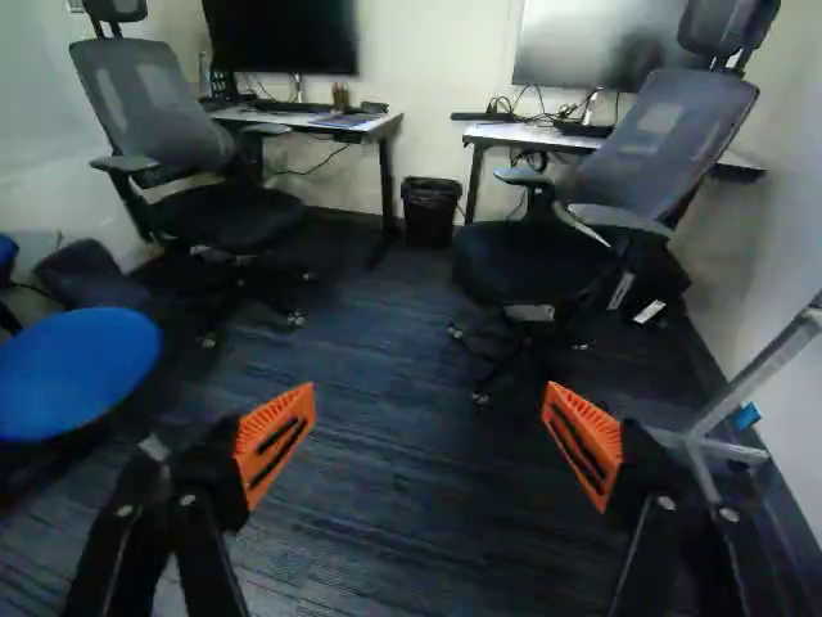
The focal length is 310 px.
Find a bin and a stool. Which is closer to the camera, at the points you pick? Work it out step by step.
Bin: pixel (432, 214), depth ≈ 194.0 cm
Stool: pixel (77, 373), depth ≈ 55.6 cm
Comparison: 55.6 < 194.0
Closer to the camera: stool
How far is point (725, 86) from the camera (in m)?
0.661
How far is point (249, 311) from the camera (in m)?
1.533
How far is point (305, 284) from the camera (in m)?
1.721
